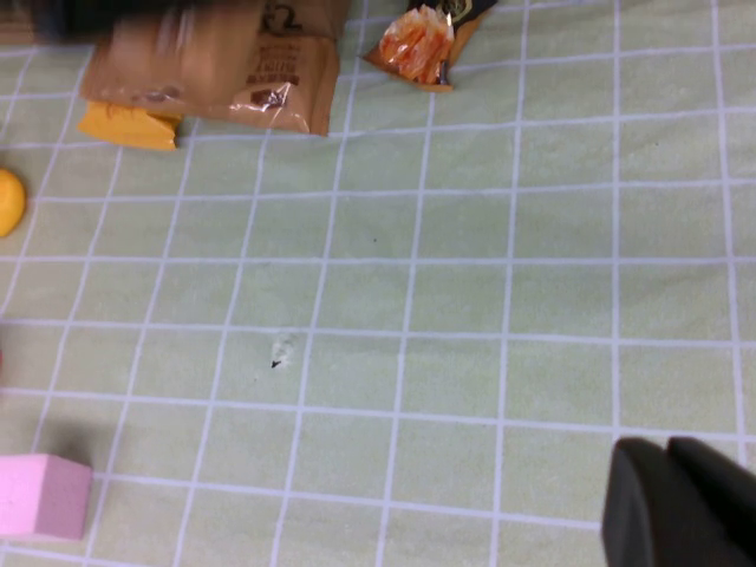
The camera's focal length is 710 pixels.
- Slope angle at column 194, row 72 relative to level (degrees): 25°
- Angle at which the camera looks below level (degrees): 62°
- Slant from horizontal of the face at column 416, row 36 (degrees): 26°
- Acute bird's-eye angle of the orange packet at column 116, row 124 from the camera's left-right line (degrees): 8°
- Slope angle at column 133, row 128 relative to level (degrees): 54°
